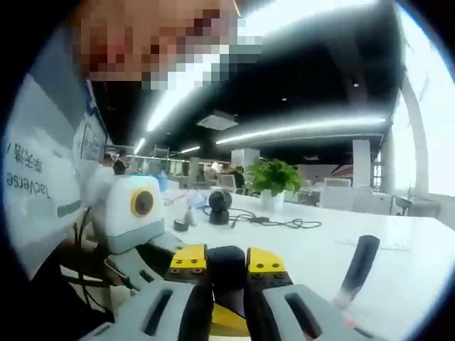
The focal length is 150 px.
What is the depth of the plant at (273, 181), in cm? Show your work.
Physical size: about 21.0 cm
Endpoints: (272, 160), (275, 194)
Size in the image = sqrt((275 - 272)^2 + (194 - 160)^2) = 34 px
Depth = focal length * physical size / size in the image = 150 * 21.0 / 34 = 92.6 cm
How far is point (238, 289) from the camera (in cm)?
8.0
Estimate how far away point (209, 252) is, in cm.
9.5
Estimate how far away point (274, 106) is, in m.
3.183
